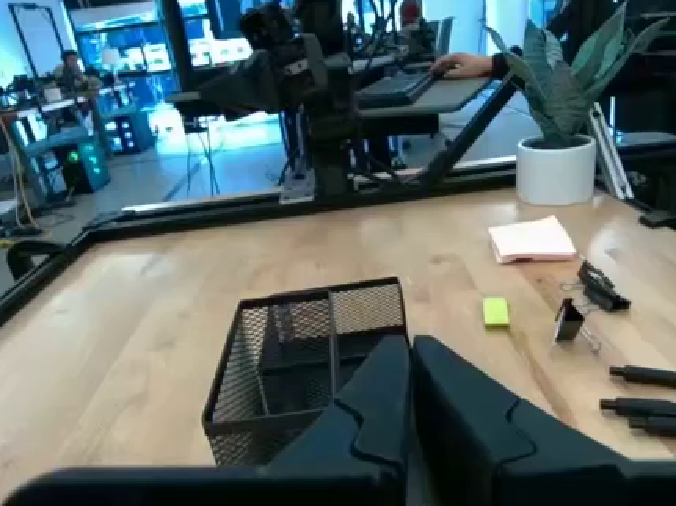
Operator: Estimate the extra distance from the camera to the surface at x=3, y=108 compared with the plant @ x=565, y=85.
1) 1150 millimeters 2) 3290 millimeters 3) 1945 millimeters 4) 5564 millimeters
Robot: 2) 3290 millimeters
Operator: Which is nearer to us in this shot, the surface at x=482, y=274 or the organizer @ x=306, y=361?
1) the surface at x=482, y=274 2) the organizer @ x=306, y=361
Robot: 2) the organizer @ x=306, y=361
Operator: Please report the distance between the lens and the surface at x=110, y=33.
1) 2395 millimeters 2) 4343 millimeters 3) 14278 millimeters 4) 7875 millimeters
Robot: 2) 4343 millimeters
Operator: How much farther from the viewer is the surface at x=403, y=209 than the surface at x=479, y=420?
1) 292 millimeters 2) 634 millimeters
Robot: 2) 634 millimeters
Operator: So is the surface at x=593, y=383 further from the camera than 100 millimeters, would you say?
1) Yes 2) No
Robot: 1) Yes
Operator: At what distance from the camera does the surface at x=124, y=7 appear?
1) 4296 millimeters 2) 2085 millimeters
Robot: 1) 4296 millimeters
